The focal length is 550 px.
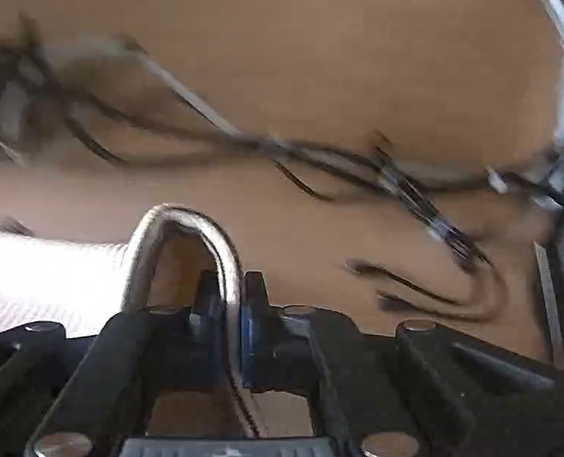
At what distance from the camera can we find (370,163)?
36.6 centimetres

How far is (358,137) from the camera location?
1.197 feet

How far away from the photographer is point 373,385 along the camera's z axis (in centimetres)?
7.2

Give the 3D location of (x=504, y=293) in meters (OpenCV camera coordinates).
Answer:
(0.141, 0.044, 0.329)

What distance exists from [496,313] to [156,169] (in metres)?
0.238

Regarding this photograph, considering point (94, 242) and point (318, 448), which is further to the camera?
point (94, 242)

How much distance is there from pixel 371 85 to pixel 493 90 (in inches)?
3.13

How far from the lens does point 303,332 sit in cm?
9.5

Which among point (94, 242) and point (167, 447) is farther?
point (94, 242)

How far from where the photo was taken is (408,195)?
355 millimetres

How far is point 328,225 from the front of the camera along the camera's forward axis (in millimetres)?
351

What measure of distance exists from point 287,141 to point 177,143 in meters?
0.074

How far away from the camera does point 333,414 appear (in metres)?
0.067

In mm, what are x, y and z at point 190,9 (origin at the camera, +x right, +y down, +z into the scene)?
(-55, -134, 316)

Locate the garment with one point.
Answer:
(152,242)

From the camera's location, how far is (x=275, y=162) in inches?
14.54

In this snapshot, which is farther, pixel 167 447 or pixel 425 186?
pixel 425 186

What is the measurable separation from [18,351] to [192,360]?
32mm
